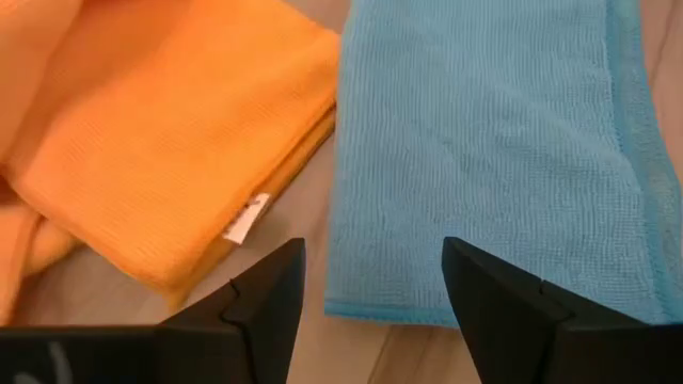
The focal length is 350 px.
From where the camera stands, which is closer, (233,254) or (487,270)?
(487,270)

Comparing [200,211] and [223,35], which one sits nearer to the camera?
[200,211]

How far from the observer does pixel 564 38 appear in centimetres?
17.5

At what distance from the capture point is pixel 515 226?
0.145m

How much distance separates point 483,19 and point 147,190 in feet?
0.598

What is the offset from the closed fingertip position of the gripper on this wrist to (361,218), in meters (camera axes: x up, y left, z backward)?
(0.009, 0.003, -0.037)

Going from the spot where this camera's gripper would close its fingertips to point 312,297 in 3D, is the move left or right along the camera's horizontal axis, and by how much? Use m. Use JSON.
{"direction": "left", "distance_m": 0.023}

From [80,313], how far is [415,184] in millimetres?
146

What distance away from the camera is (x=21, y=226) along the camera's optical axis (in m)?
0.135

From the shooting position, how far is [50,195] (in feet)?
0.450

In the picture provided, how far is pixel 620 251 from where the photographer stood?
0.462 feet

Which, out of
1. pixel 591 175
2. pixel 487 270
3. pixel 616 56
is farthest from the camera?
pixel 616 56

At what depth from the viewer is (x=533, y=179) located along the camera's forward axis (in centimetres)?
15.1

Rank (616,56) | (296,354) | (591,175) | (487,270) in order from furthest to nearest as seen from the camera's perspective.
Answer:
(616,56)
(591,175)
(296,354)
(487,270)

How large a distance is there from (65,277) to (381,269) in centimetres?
12.9

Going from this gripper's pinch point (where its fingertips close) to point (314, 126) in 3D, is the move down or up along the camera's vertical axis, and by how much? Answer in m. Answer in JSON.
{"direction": "up", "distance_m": 0.050}

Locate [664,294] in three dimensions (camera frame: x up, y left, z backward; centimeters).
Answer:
(-4.0, -12.6, -13.5)

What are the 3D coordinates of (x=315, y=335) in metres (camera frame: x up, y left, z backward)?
(-0.054, 0.011, -0.132)

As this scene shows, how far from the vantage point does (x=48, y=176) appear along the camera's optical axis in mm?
140

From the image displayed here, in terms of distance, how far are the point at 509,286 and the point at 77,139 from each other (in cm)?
17.2

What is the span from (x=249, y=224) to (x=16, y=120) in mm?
102

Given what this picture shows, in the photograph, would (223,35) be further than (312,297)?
Yes

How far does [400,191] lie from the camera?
0.492ft

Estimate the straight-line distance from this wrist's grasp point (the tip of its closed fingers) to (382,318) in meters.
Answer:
0.037

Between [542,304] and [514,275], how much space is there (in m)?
0.014

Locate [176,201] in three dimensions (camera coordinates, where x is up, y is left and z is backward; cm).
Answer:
(-0.2, 6.8, -13.8)

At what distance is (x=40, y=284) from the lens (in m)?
0.138
